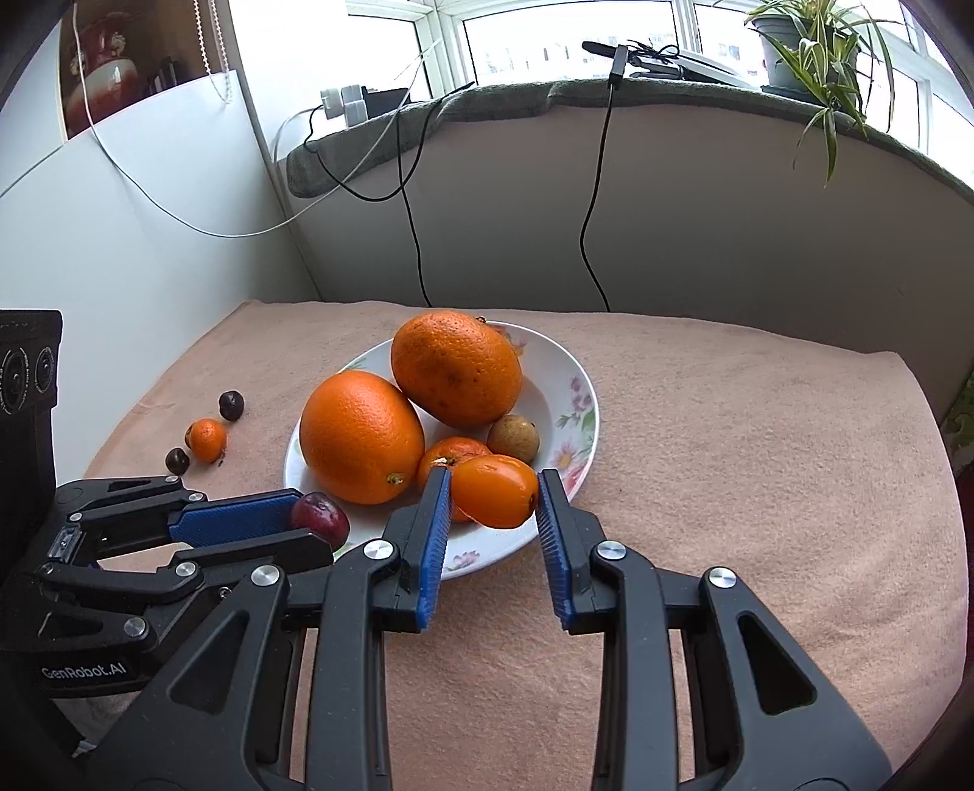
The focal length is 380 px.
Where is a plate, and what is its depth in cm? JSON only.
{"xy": [556, 399], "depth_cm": 20.6}
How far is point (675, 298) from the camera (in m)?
0.388
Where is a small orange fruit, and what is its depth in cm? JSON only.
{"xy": [495, 490], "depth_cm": 11.0}
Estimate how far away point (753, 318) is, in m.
0.360
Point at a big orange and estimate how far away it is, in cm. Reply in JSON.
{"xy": [360, 435], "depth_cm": 16.1}
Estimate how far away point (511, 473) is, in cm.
11.3
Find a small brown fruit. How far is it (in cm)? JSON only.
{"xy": [512, 435], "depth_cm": 18.4}
